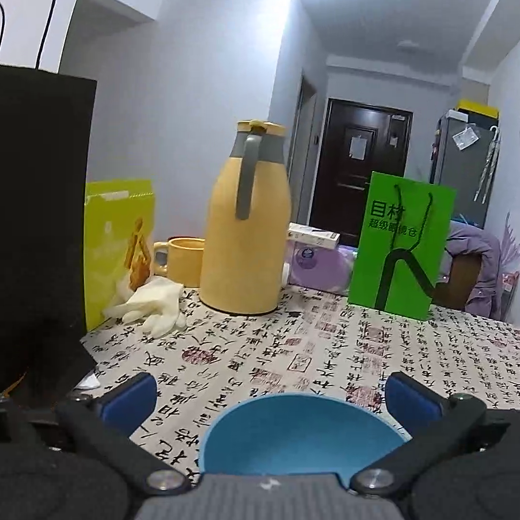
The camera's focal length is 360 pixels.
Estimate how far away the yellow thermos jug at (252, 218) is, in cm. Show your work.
True span ≈ 13.7 cm
Opposite edges: (208, 212), (289, 223)
Span in pixels = √((289 − 208)² + (223 − 212)²) = 82 px
Depth = focal length × true span / span in pixels = 360 × 13.7 / 82 = 60.1 cm
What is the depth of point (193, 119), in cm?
293.5
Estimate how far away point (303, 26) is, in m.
3.010
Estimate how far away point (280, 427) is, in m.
0.279
